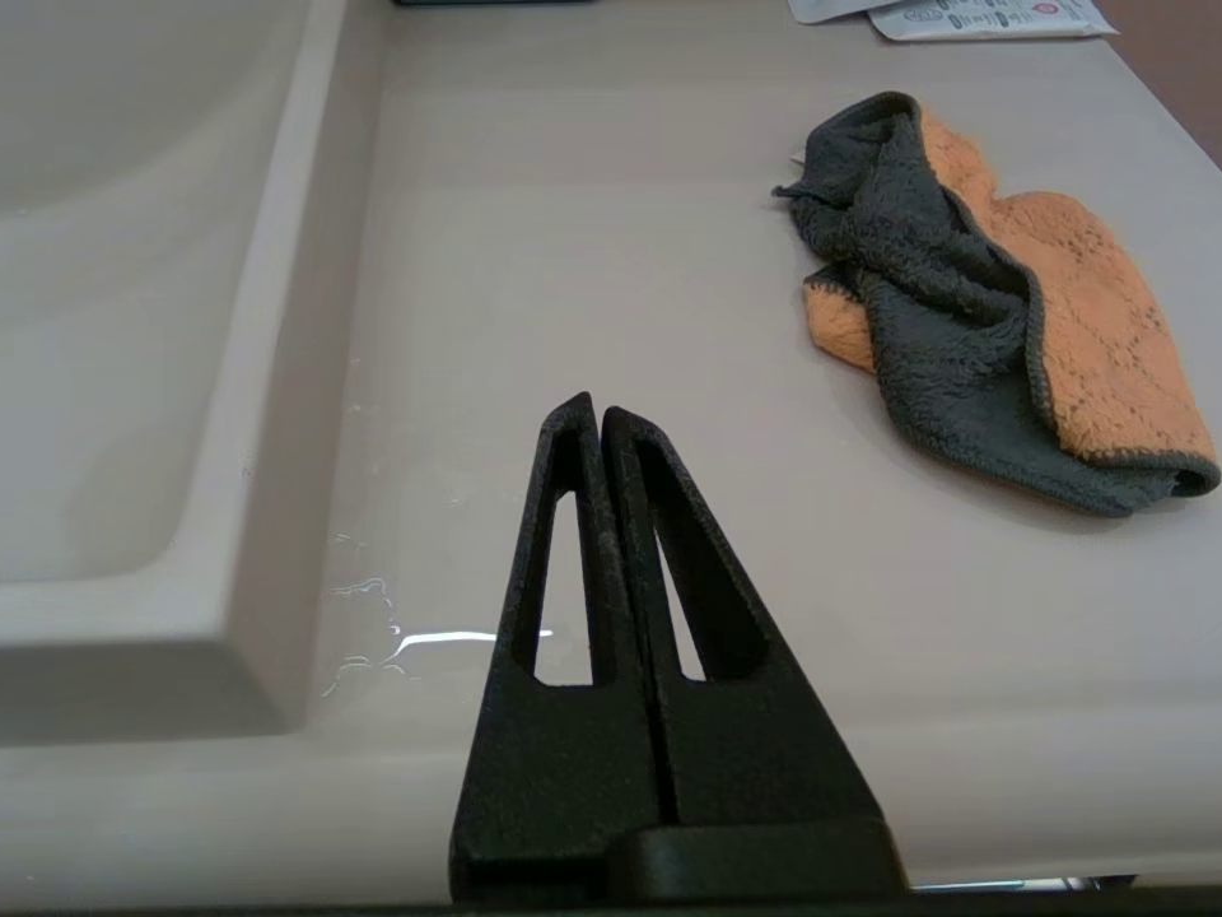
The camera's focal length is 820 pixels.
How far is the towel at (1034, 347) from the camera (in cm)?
27.7
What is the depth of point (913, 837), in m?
0.213
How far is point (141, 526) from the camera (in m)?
0.278
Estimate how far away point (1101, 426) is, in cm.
24.7
